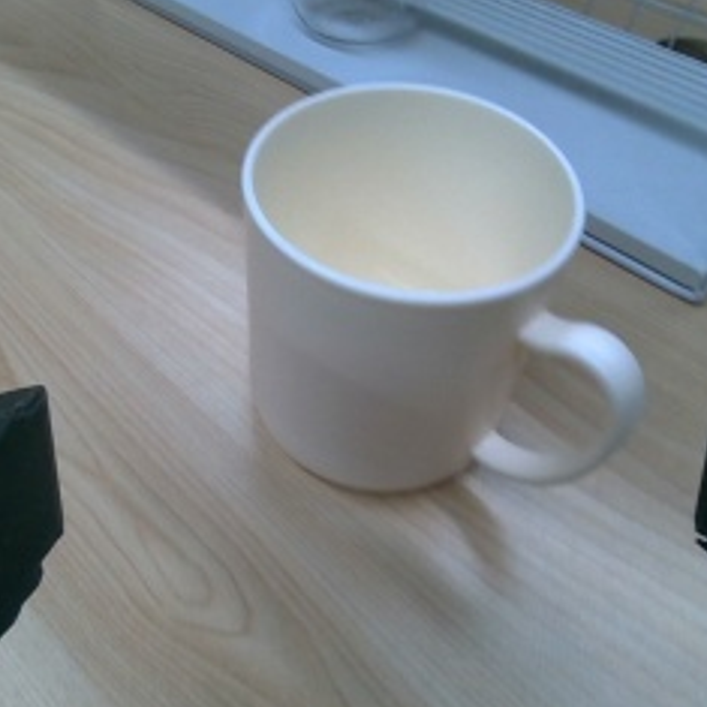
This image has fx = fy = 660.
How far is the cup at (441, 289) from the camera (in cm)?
18.5
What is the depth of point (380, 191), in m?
0.199
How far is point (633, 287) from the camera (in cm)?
26.2
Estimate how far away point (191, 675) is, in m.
0.171
